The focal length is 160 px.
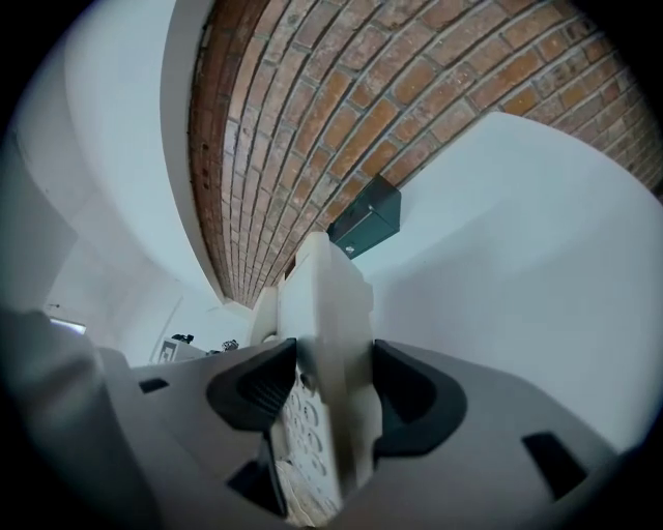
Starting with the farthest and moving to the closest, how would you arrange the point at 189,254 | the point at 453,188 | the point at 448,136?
the point at 189,254 > the point at 448,136 > the point at 453,188

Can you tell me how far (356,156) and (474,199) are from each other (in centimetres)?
29.1

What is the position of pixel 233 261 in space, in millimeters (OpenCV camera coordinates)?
(-754, -24, 1059)

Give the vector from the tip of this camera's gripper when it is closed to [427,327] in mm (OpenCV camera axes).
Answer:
(117, 22, 55)

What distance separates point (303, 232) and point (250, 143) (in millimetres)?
368

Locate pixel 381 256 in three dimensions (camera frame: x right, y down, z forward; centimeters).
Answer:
(9.7, -1.7, 31.2)

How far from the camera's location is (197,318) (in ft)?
6.648

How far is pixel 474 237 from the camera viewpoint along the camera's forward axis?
15.4 centimetres

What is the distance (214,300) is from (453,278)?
293.2 centimetres

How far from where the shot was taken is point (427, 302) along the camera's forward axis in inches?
7.02

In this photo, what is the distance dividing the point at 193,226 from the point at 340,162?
2.737 ft

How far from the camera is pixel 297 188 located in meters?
0.467

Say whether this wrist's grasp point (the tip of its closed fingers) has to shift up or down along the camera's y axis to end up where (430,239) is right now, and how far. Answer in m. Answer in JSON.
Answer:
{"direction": "up", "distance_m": 0.091}

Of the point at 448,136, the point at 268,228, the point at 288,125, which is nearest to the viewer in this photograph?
the point at 448,136

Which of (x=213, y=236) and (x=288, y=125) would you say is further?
(x=213, y=236)

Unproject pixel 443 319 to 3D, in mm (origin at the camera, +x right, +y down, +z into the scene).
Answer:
(122, 61, 149)

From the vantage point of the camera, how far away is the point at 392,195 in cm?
33.1

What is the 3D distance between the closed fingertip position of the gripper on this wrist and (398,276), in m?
0.181

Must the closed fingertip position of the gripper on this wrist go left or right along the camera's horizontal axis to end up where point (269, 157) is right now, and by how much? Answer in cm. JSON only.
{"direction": "left", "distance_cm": 18.6}

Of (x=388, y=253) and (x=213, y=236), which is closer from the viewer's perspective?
(x=388, y=253)

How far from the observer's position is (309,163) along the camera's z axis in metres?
0.391

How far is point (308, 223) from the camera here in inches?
22.75

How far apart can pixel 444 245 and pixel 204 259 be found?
1399 millimetres

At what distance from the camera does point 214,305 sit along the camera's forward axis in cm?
221.0

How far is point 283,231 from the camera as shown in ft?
2.141

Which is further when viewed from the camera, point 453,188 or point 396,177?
point 396,177

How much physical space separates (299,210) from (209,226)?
653mm
